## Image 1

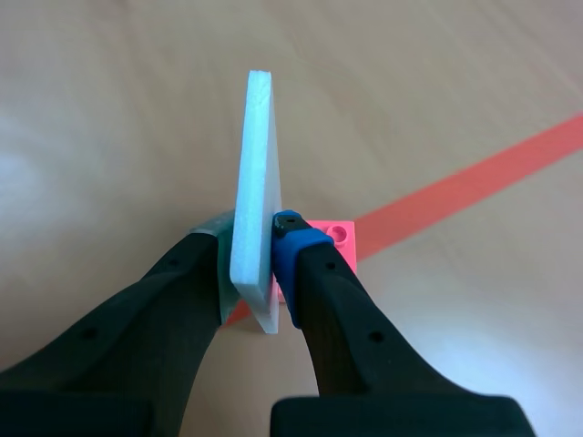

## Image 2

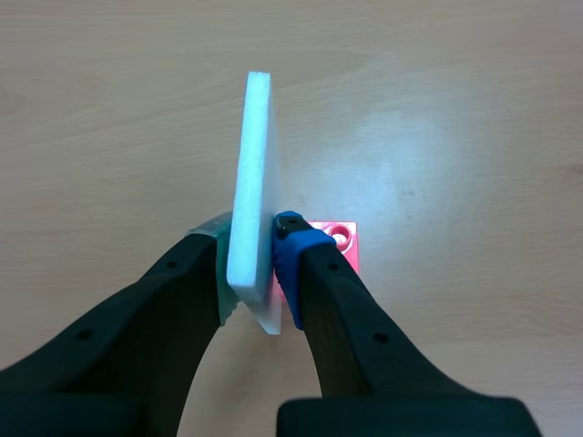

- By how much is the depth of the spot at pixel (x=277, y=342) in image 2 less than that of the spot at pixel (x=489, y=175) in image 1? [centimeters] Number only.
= 5.6
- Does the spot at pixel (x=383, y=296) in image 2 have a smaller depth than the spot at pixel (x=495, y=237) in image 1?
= yes
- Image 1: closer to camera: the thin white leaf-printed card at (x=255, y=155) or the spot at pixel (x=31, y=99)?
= thin white leaf-printed card at (x=255, y=155)
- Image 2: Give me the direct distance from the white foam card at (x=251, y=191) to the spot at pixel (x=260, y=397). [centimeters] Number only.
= 10.1
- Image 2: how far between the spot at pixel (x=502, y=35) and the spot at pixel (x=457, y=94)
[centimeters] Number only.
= 5.2
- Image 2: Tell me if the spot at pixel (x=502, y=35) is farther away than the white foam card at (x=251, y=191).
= yes
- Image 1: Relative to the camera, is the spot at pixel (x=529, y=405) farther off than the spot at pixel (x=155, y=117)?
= no
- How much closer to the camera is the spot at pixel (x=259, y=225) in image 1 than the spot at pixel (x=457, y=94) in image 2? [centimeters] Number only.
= 10.0
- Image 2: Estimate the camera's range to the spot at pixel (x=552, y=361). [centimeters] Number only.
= 14.4
